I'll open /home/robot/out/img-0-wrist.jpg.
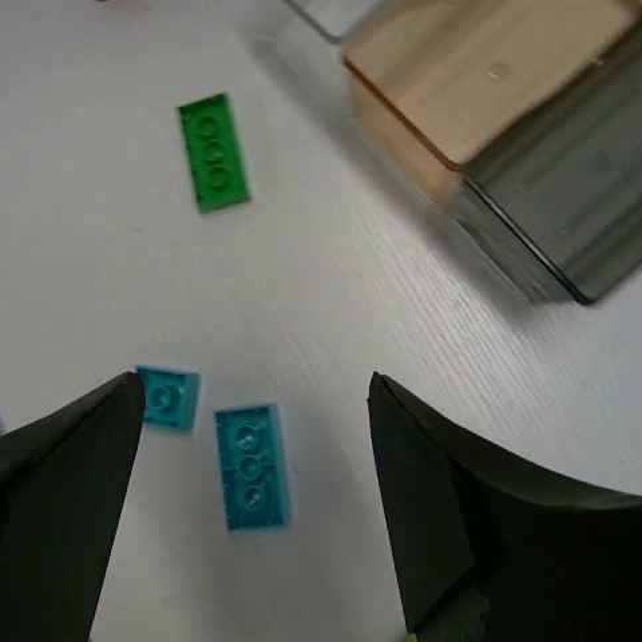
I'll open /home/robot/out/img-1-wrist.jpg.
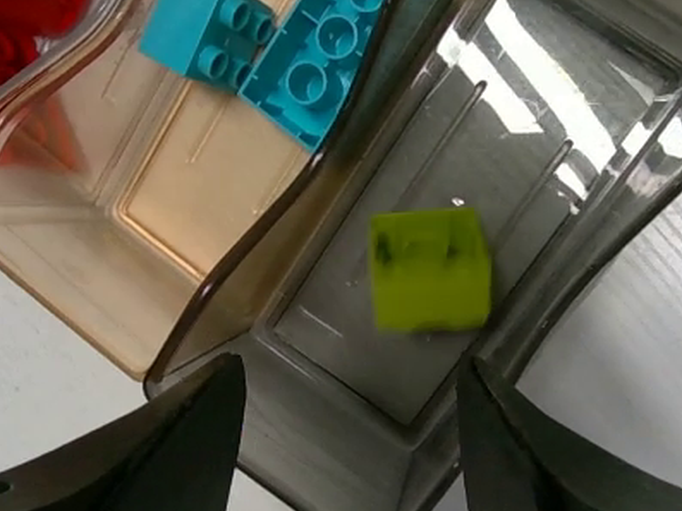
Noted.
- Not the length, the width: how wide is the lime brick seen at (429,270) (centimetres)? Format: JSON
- {"value_cm": 3.6}
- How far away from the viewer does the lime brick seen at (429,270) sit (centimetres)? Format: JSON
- {"value_cm": 19.8}
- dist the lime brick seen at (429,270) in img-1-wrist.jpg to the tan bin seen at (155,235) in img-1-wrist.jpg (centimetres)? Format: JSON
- {"value_cm": 11.2}
